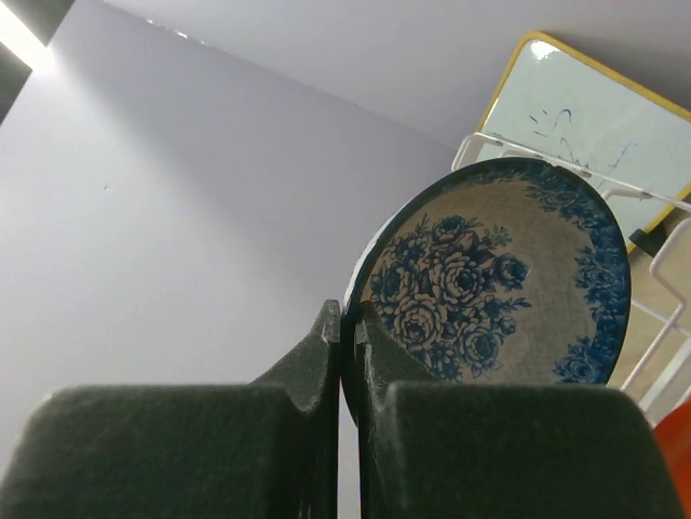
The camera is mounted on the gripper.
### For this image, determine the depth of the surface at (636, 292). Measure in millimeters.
402 millimeters or so.

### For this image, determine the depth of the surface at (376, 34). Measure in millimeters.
518 millimeters or so.

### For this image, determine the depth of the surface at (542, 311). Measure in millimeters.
176 millimeters or so.

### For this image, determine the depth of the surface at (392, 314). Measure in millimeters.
154 millimeters or so.

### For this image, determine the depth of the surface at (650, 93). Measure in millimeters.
364 millimeters or so.

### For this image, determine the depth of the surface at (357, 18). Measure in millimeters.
507 millimeters or so.

